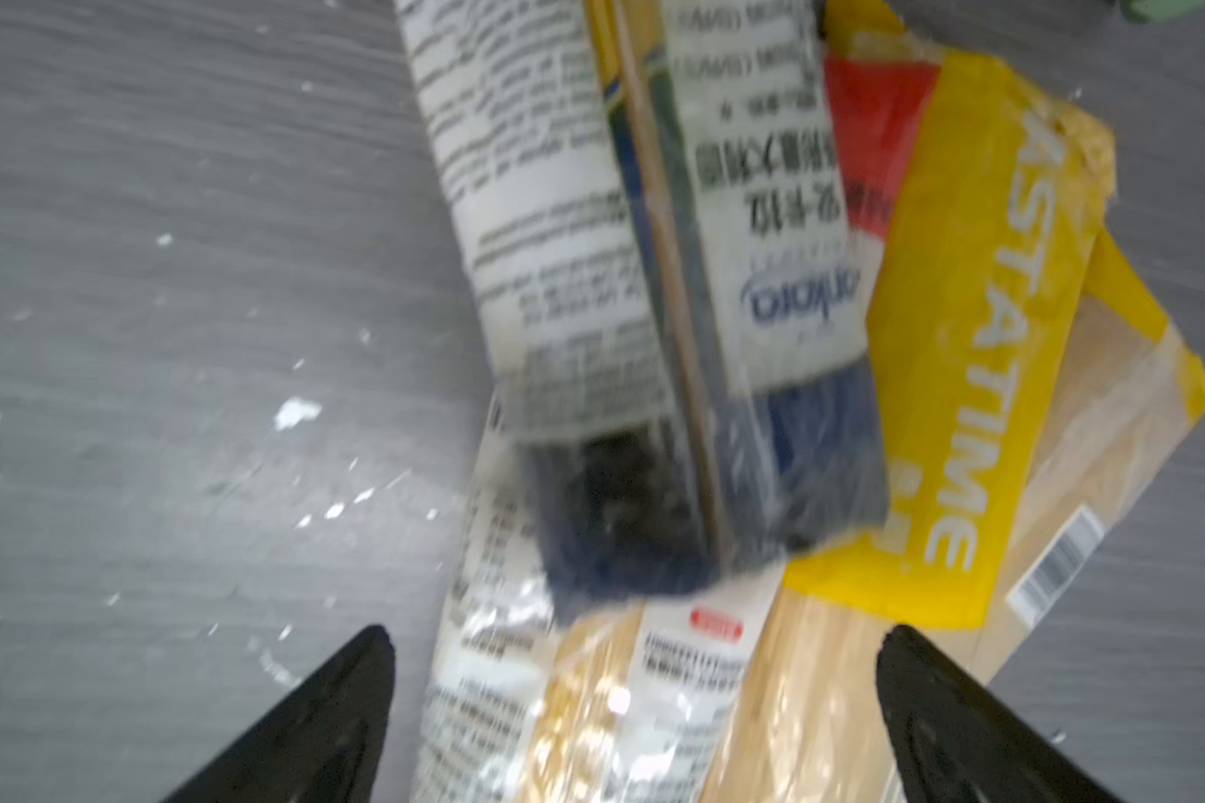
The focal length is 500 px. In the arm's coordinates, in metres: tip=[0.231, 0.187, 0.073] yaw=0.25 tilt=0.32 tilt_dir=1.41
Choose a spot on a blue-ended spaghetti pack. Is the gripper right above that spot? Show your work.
Blue-ended spaghetti pack: at (610, 38)
Spot straight below the gripper: (609, 493)
Offset right in the image ≈ -0.003 m
Offset up in the image ≈ 0.101 m
Image right, in the arm's axes = (cos(yaw), sin(yaw)) = (cos(0.25), sin(0.25)) = (0.969, 0.247)
Image up, in the arm's axes = (-sin(yaw), cos(yaw)) = (-0.247, 0.969)
Move = offset right × image right + offset up × image up = -0.003 × (0.969, 0.247) + 0.101 × (-0.247, 0.969) = (-0.028, 0.097) m
New position = tip + move = (0.231, 0.187) + (-0.028, 0.097) = (0.203, 0.284) m
Length of the move = √((-0.028)² + 0.097²) = 0.101 m
Lined up (within 0.02 m)? 0.101 ≥ 0.02, so no
